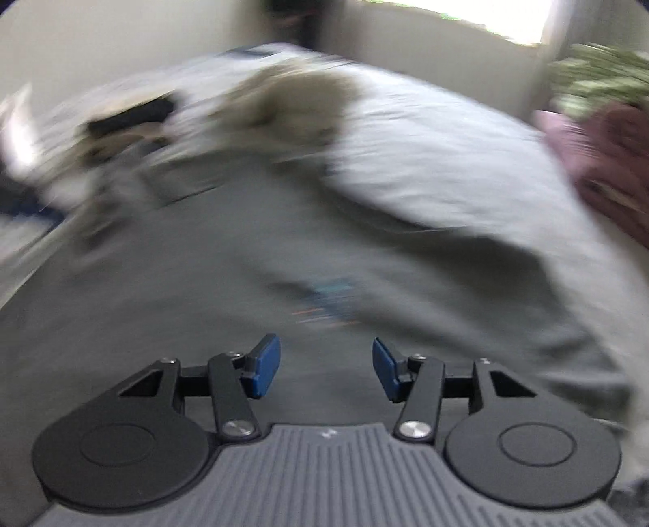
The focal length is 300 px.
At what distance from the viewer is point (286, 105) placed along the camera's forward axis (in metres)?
0.40

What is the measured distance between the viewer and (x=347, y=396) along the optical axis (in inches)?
6.65

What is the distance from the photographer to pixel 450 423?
0.492 ft

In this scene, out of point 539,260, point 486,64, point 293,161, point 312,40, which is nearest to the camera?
point 539,260

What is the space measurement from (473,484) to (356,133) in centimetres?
51.5

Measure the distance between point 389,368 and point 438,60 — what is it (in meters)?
2.40

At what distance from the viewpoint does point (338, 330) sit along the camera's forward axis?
201 millimetres

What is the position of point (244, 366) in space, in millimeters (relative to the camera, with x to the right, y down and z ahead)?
(-27, 32, 94)

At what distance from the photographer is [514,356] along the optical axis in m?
0.20

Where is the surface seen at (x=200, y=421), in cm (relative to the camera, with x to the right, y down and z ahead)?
(-6.6, 7.9, 13.3)

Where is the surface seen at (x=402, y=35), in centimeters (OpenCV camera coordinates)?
(57.6, -176.8, 172.8)

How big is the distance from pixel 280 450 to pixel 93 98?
108.8cm

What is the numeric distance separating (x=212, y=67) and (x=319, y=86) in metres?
0.89

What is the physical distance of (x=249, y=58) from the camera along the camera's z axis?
1.10 meters

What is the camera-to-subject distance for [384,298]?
226mm

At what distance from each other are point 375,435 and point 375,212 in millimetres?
267

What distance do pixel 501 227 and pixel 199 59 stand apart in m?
1.42

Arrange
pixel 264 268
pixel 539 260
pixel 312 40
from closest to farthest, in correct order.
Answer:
pixel 264 268 → pixel 539 260 → pixel 312 40

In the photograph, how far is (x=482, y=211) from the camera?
1.165ft

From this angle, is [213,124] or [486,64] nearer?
[213,124]

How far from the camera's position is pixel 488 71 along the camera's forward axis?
1585 millimetres

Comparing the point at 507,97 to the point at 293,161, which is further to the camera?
the point at 507,97

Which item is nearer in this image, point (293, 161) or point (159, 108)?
point (293, 161)
